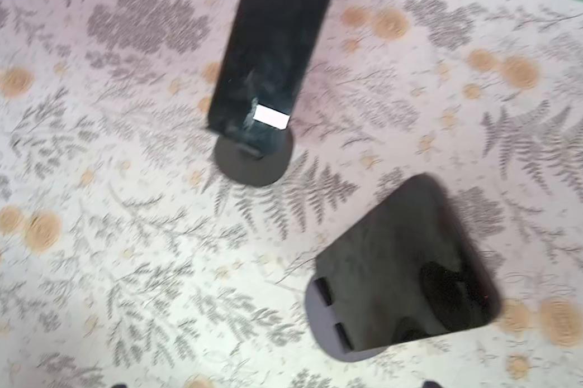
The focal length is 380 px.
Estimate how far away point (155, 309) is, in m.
0.356
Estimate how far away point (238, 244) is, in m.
0.370
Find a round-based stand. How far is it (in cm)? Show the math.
Pixel: (250, 169)
Endpoints: (216, 164), (291, 155)
Size in pixels = √((291 − 216)² + (164 − 155)²) = 76 px
Actual size ≈ 7.9 cm
Distance from the camera = focal length × actual size ÷ size in pixels = 380 × 7.9 ÷ 76 = 39.5 cm
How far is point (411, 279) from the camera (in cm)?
20.2
